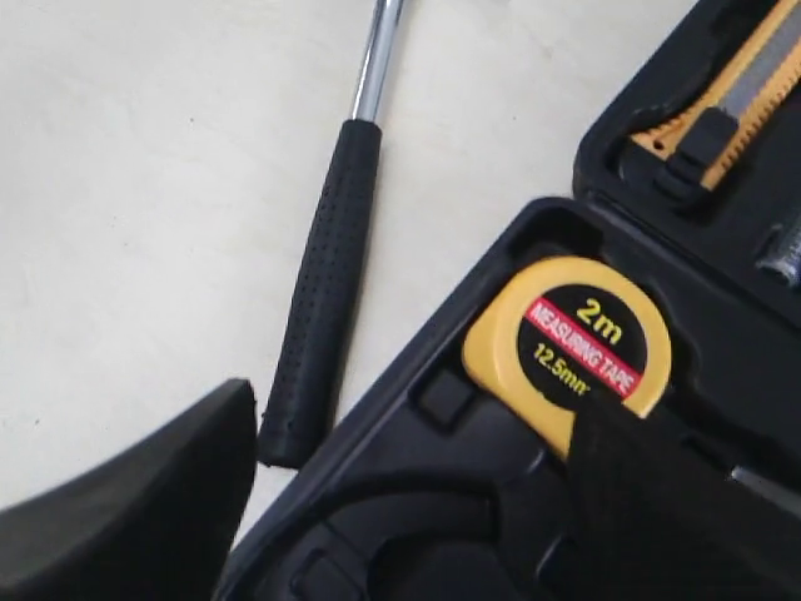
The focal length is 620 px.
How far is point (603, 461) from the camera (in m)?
0.09
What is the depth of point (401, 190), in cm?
24.7
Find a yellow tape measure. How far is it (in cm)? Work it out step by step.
Location: (568, 339)
Opposite edges: (505, 289), (647, 414)
Apparent size = √((647 − 505)² + (414 − 289)²) = 189 px
Real size ≈ 5.6 cm
Depth = focal length × real size ÷ apparent size = 620 × 5.6 ÷ 189 = 18.4 cm
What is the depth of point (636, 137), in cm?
22.9
